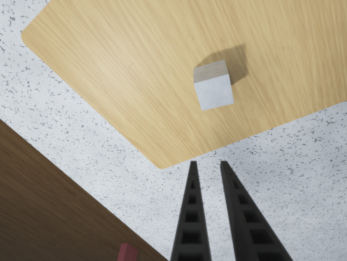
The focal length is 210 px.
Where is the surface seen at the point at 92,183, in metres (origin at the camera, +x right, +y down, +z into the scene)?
(-0.184, 0.120, 0.466)

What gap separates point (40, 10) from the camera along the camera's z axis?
0.236 metres

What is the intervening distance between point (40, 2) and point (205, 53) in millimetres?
196

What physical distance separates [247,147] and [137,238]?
2478mm

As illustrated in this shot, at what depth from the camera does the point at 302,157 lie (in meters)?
0.367

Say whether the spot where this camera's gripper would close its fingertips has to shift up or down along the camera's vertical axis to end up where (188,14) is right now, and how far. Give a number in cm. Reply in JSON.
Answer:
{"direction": "up", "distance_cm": 15.2}

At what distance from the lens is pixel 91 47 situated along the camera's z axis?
0.259 m

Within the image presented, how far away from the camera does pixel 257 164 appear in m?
0.389

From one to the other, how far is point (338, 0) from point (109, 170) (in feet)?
1.417

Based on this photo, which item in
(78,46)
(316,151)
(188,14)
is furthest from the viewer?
(316,151)

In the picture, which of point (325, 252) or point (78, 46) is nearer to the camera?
point (78, 46)

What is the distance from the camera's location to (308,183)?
0.416 metres

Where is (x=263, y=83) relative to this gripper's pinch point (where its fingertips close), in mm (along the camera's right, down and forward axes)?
(97, -86, 131)

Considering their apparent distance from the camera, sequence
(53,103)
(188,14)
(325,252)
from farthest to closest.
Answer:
(325,252), (53,103), (188,14)

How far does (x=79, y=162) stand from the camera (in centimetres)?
41.8

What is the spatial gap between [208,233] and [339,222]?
1.074 ft

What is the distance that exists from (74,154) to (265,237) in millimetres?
384

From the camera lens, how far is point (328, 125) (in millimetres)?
318

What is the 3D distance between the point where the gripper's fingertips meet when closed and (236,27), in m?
0.172

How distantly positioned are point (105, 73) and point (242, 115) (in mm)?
208

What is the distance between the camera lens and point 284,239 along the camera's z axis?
1.951 ft

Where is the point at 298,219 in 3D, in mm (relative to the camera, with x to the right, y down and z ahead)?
(313, 223, 515)

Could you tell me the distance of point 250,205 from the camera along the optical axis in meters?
0.112

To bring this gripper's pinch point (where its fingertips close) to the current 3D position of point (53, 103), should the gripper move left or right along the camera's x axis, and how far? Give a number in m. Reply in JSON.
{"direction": "left", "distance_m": 0.214}

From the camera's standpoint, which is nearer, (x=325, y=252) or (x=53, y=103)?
(x=53, y=103)

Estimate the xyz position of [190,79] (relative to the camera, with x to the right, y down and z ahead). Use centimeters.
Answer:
(2.3, -6.9, 28.0)
